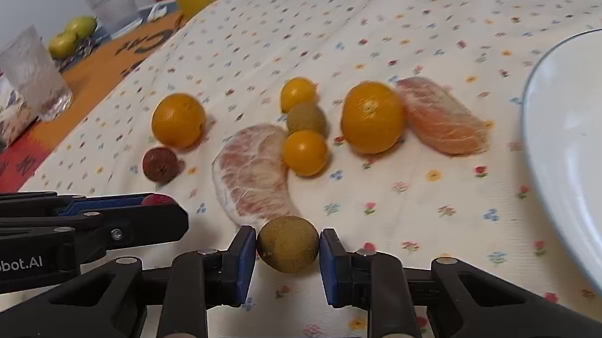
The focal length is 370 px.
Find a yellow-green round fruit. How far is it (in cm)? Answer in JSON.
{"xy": [289, 239], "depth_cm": 13.7}
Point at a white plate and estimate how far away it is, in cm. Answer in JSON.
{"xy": [599, 126], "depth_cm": 15.4}
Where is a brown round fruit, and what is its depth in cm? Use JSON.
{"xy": [161, 165], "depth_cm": 24.4}
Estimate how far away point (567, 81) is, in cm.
16.0
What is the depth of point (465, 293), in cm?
7.0
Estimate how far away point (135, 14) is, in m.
0.629
